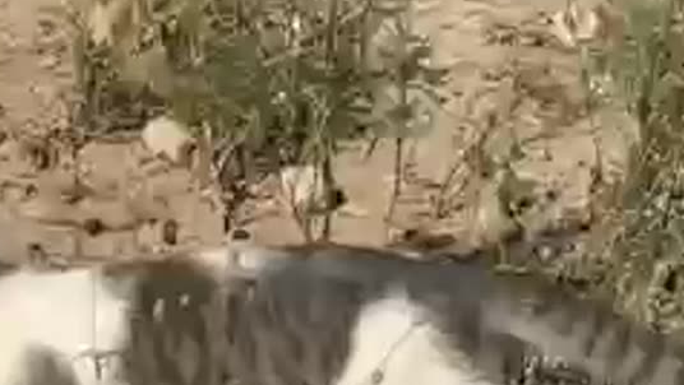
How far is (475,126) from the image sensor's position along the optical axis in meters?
3.99

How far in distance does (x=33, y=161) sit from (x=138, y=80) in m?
0.20

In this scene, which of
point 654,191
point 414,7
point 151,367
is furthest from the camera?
point 414,7

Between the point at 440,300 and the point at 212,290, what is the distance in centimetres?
26

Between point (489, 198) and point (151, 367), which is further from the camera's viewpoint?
point (489, 198)

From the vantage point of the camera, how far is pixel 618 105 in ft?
13.0

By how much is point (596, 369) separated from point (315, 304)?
1.04 feet

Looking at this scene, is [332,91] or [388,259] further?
[332,91]

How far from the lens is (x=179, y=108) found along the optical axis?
3.86m

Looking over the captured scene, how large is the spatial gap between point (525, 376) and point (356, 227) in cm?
85

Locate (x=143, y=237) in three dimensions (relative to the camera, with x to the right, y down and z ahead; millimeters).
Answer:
(-275, 63, 3696)

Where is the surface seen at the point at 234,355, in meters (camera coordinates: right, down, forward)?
(-0.12, 0.18, 2.97)

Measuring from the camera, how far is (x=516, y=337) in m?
2.94

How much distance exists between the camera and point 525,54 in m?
4.20

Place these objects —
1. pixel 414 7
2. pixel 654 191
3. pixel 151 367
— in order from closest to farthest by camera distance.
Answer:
pixel 151 367, pixel 654 191, pixel 414 7

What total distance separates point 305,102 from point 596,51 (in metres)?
0.49

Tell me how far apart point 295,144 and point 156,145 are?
206 mm

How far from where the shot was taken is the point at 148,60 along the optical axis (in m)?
3.91

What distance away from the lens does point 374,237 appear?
372 centimetres

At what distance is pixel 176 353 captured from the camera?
2.97 m

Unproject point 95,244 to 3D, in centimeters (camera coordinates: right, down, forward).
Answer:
(-34, 7, 369)

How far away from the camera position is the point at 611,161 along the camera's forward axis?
3.86 metres

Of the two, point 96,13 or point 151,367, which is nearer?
point 151,367
